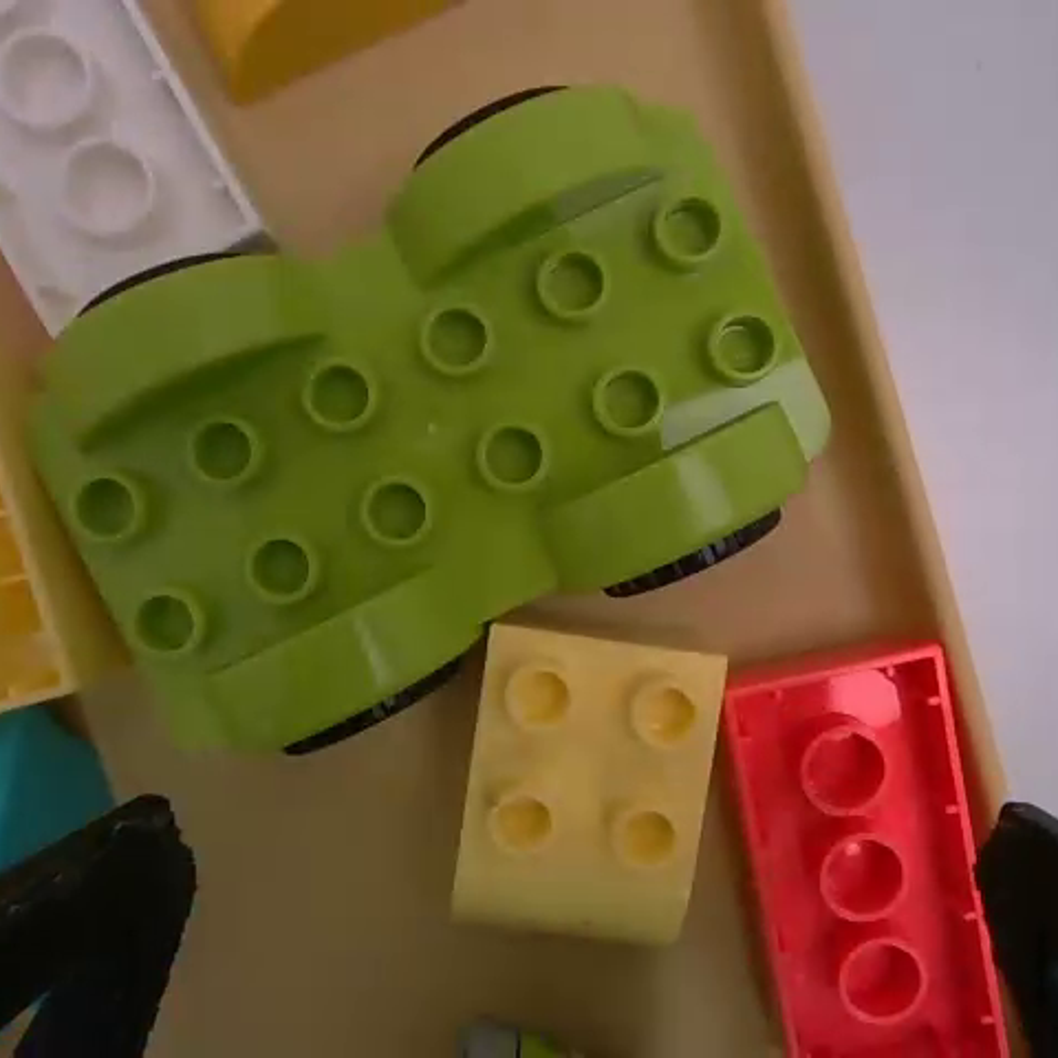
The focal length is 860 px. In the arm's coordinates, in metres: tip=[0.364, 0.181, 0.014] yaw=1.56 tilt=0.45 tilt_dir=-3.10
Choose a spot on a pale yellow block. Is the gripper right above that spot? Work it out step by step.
Pale yellow block: at (589, 783)
Spot straight below the gripper: (584, 795)
Gap right in the image: about 0.000 m
Gap up in the image: about 0.002 m
Image right, in the arm's axes = (cos(yaw), sin(yaw)) = (cos(1.56), sin(1.56)) = (0.011, 1.000)
Image up, in the arm's axes = (-sin(yaw), cos(yaw)) = (-1.000, 0.011)
Move = gap right * image right + gap up * image up = 0.000 * (0.011, 1.000) + 0.002 * (-1.000, 0.011) = (-0.002, 0.000) m
Target = tip + move = (0.364, 0.181) + (-0.002, 0.000) = (0.362, 0.181) m
Distance to move = sqrt((-0.002)^2 + 0.000^2) = 0.002 m
Lined up (within 0.02 m)? 0.002 < 0.02, so yes
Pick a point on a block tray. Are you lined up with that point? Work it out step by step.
Block tray: at (316, 869)
Spot straight below the gripper: (584, 795)
Gap right in the image: about -0.043 m
Gap up in the image: about -0.017 m
Image right, in the arm's axes = (cos(yaw), sin(yaw)) = (cos(1.56), sin(1.56)) = (0.011, 1.000)
Image up, in the arm's axes = (-sin(yaw), cos(yaw)) = (-1.000, 0.011)
Move = gap right * image right + gap up * image up = -0.043 * (0.011, 1.000) + (-0.017) * (-1.000, 0.011) = (0.017, -0.043) m
Target = tip + move = (0.364, 0.181) + (0.017, -0.043) = (0.381, 0.138) m
Distance to move = sqrt(0.017^2 + (-0.043)^2) = 0.046 m
Lined up (within 0.02 m)? 0.046 >= 0.02, so no
